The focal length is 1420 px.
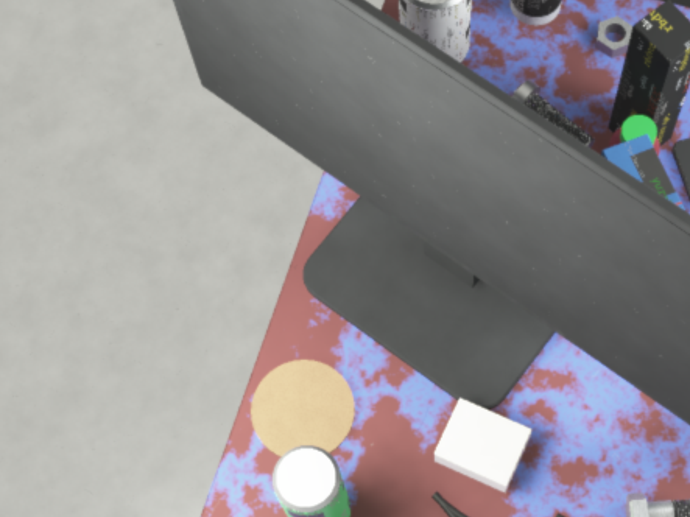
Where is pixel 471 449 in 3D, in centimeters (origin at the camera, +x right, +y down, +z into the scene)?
(10.7, 16.2, 120.4)

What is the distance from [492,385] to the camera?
1.242 m

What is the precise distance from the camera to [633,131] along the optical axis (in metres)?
1.214

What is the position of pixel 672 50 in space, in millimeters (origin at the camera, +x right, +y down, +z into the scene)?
(265, -169, 1147)

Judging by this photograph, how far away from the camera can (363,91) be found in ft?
3.402

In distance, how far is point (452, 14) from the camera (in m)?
1.270

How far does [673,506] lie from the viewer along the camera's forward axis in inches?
46.38

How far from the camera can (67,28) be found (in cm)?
242.8

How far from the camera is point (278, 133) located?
1.254 m

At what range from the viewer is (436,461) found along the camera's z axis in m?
1.228

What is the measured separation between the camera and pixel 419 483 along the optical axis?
122.5 cm
